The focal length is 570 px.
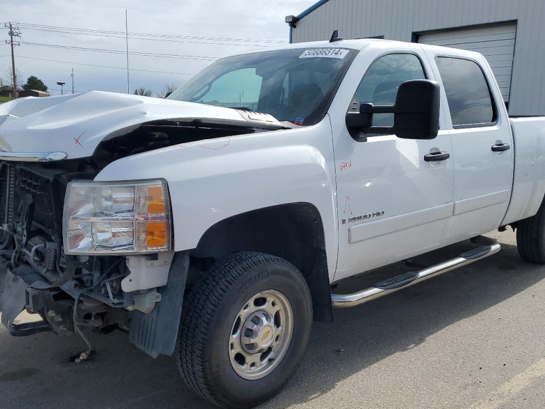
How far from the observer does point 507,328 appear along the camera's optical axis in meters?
4.35

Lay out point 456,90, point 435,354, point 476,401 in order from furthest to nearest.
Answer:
1. point 456,90
2. point 435,354
3. point 476,401

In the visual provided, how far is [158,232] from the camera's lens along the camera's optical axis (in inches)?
105

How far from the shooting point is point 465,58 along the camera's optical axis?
4.86 metres

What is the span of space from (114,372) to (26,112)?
169cm

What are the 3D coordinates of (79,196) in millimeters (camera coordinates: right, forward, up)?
(-895, 2678, 35)

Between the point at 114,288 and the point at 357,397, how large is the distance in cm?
154

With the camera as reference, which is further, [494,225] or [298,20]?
[298,20]

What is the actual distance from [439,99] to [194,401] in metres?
2.20

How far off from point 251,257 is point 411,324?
77.4 inches

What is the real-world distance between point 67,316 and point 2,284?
2.73ft

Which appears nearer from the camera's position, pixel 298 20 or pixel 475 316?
pixel 475 316

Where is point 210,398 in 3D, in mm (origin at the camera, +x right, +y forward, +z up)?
(-323, 2954, -1011)

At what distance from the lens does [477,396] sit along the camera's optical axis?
328cm

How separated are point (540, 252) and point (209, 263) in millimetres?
4107

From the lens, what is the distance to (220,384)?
2.92m

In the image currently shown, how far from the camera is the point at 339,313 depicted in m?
4.77

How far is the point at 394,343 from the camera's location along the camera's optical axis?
161 inches

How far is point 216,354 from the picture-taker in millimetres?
2864

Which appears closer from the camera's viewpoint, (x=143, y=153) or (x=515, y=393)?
(x=143, y=153)

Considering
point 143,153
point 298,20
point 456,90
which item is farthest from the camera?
point 298,20

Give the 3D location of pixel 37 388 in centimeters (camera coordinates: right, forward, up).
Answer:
(-142, 348, -112)

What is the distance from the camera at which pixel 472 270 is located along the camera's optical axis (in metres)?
5.99
